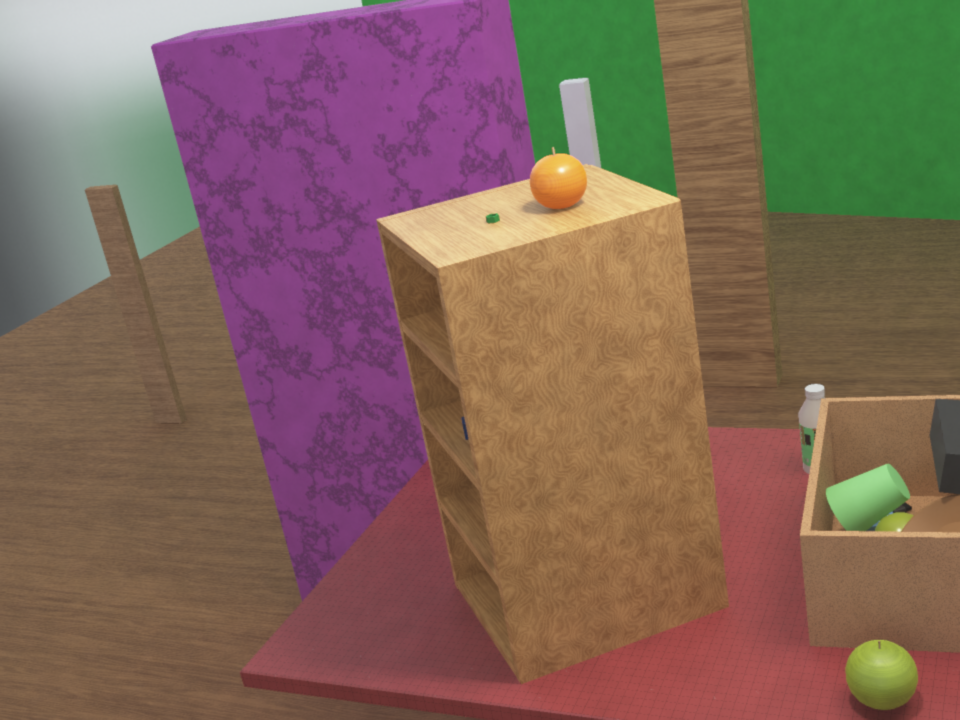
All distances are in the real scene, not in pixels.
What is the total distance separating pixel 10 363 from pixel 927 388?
3.93 meters

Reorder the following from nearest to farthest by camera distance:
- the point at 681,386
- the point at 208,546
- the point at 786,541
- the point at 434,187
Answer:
the point at 681,386 → the point at 786,541 → the point at 434,187 → the point at 208,546

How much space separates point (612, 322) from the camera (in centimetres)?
152.6

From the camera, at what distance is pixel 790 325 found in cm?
434.1

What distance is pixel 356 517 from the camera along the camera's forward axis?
2.91 metres

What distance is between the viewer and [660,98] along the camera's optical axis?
226.02 inches

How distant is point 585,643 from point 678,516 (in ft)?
0.70

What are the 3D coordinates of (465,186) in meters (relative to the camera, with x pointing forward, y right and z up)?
(2.430, -0.029, 0.345)

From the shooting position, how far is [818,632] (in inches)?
63.11

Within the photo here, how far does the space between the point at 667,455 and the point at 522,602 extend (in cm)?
27.2

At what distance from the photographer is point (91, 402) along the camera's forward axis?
4.88 metres

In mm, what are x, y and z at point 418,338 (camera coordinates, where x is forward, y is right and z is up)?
(1645, -83, 29)

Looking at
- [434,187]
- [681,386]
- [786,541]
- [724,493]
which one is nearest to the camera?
[681,386]

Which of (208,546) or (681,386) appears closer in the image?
(681,386)

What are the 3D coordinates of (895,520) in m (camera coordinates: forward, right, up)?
(1.706, 0.580, -0.224)

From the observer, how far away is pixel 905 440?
1.87m

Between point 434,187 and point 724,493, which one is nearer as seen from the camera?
point 724,493

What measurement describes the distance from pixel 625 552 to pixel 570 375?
0.28 meters

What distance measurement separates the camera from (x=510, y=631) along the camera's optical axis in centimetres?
161.7

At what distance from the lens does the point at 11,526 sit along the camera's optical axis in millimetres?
3953

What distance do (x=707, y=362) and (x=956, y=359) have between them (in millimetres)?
773

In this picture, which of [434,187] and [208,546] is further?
[208,546]

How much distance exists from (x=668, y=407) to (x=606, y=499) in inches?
5.72
